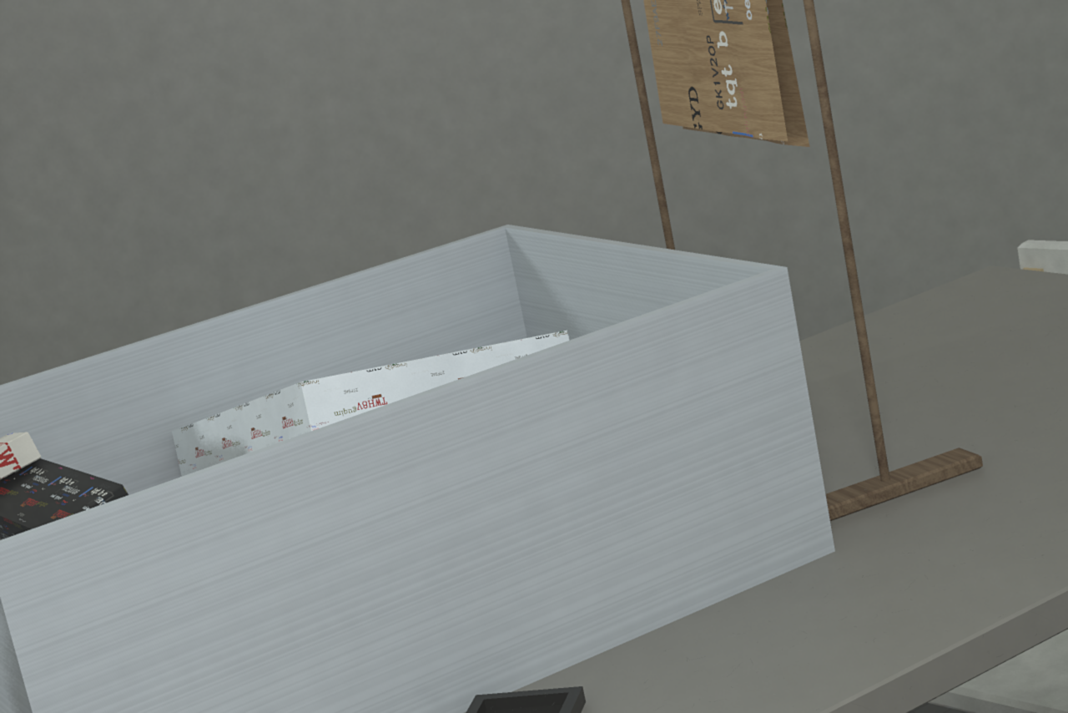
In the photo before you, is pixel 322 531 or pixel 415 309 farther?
pixel 415 309

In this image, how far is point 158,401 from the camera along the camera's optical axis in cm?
173.3

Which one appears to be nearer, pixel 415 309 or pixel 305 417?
pixel 305 417

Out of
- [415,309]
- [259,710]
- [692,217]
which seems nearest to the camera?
[259,710]

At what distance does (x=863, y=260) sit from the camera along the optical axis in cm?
484.2

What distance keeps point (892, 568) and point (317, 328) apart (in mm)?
532

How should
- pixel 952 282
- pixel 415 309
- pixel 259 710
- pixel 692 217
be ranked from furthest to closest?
pixel 692 217 → pixel 952 282 → pixel 415 309 → pixel 259 710

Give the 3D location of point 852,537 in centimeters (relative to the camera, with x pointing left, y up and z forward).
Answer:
(-23.9, -13.6, 162.2)

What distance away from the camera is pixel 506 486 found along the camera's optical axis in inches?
57.04

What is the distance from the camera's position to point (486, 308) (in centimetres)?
187.7

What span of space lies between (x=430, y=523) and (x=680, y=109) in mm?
544

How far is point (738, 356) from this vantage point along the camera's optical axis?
153.3 centimetres

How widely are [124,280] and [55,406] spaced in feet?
10.86

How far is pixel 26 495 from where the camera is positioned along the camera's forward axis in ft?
4.96

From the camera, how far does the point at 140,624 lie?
1.33 meters

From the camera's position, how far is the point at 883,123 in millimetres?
4756

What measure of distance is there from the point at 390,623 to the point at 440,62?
3454 mm

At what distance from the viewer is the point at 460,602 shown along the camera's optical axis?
4.731 ft

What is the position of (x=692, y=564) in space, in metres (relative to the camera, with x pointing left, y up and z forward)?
(-0.112, -0.148, 1.536)

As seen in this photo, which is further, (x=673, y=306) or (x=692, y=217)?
(x=692, y=217)

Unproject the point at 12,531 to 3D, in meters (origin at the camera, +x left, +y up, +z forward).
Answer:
(0.360, -0.121, 1.493)

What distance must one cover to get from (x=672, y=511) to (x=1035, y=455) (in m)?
0.36

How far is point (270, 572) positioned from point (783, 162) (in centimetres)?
354.4
